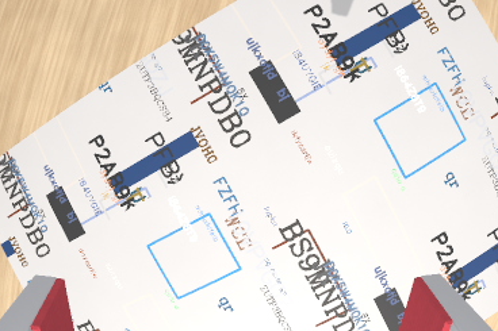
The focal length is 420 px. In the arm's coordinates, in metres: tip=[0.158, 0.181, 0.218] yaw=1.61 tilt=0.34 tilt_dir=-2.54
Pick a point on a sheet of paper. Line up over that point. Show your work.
Sheet of paper: pixel (283, 194)
Spot straight below the gripper: (271, 213)
Offset right in the picture ~ 0.005 m
Offset up in the picture ~ 0.009 m
Picture right, in the arm's axes = (cos(yaw), sin(yaw)) = (cos(1.61), sin(1.61)) = (-0.039, 0.999)
Picture up, in the arm's axes = (-sin(yaw), cos(yaw)) = (-0.999, -0.039)
Move = offset right * picture right + offset up * picture up = 0.005 * (-0.039, 0.999) + 0.009 * (-0.999, -0.039) = (-0.009, 0.005) m
Target = tip + move = (0.158, 0.181) + (-0.009, 0.005) = (0.149, 0.186) m
Length of the move = sqrt((-0.009)**2 + 0.005**2) = 0.010 m
Lined up before moving (within 0.02 m)? 0.010 < 0.02, so yes
